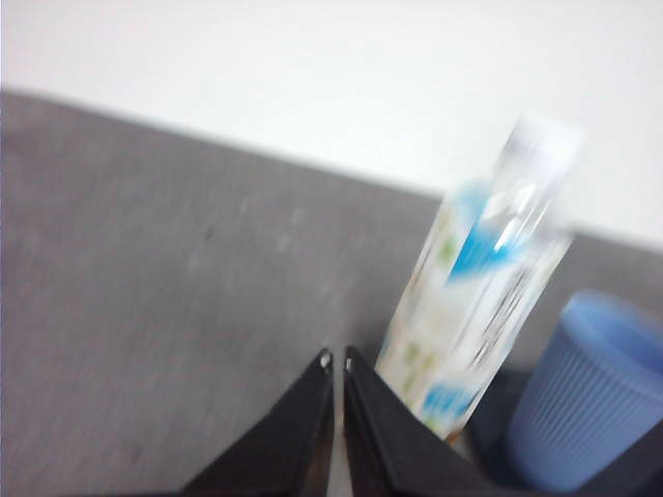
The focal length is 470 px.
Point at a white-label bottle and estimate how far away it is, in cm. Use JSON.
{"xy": [479, 285], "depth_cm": 22.1}
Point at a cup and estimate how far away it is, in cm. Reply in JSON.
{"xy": [587, 407], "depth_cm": 28.6}
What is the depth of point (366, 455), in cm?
8.5
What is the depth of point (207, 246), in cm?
45.5
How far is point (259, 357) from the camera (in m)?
0.35
